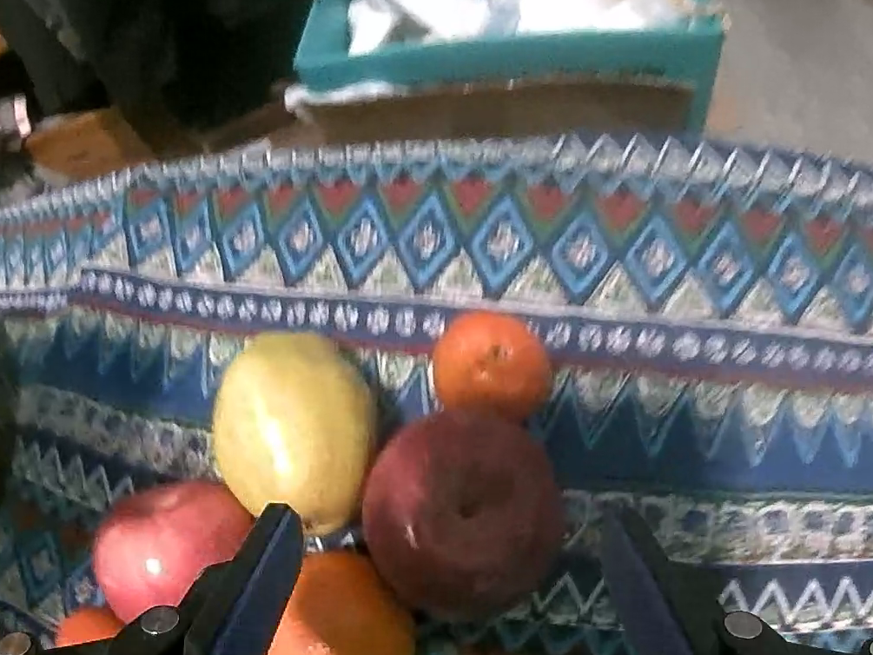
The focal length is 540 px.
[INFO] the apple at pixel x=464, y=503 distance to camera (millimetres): 163
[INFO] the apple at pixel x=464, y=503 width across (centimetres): 6.4
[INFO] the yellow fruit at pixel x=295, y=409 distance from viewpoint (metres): 0.180
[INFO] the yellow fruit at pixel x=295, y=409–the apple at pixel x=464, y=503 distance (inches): 2.6
